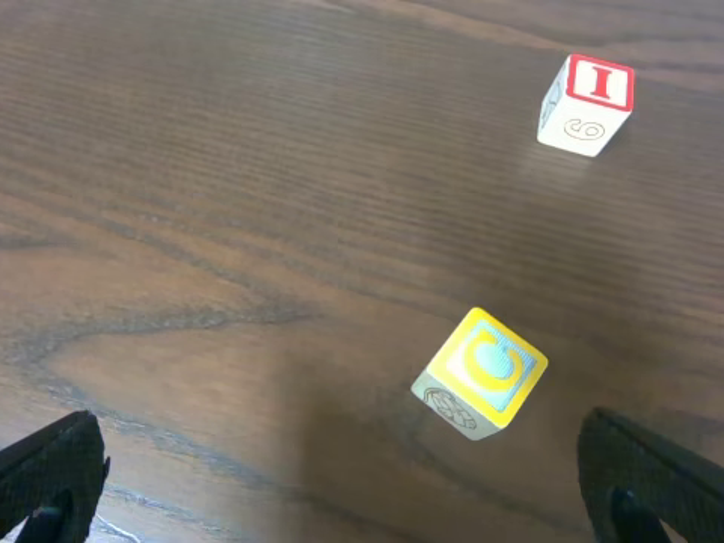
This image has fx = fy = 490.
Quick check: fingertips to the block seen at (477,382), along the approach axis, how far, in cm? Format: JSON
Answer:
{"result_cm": 5}
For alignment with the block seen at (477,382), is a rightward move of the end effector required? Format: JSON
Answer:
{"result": true}
